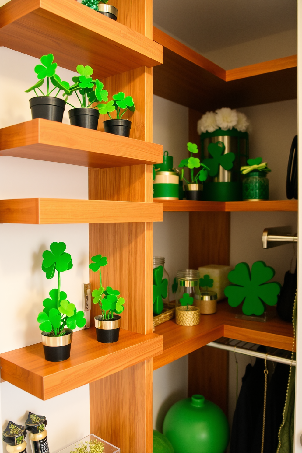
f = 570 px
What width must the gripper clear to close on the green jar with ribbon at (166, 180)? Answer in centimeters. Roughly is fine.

~9cm

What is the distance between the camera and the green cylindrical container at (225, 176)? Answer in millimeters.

~2299mm

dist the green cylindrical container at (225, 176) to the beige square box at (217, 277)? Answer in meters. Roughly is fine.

~0.43m

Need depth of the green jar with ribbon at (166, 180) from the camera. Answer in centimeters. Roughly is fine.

~205cm

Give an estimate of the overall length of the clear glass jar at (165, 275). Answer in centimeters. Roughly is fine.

~19cm

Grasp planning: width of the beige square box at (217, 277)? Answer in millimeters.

~154mm

